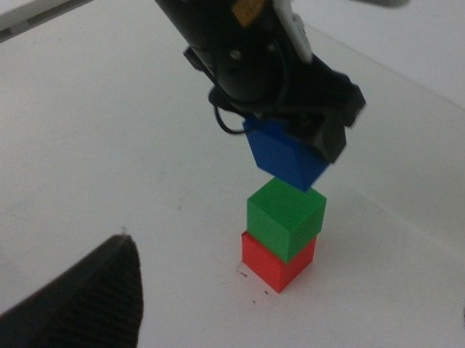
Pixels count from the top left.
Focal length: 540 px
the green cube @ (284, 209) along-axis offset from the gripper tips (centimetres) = 31
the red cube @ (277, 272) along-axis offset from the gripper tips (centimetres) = 32
